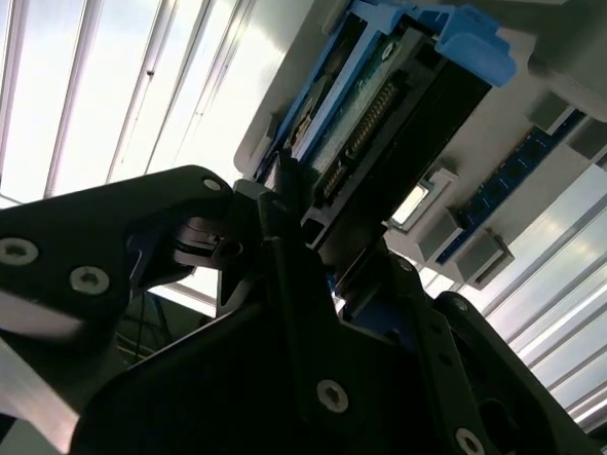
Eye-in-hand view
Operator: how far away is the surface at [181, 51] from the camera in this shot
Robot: about 248 mm
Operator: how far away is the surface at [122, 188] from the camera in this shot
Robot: about 90 mm
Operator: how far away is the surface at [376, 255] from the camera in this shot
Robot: about 128 mm
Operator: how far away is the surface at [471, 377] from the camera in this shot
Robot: about 101 mm
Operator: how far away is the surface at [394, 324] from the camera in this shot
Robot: about 105 mm
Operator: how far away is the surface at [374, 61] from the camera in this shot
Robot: about 128 mm
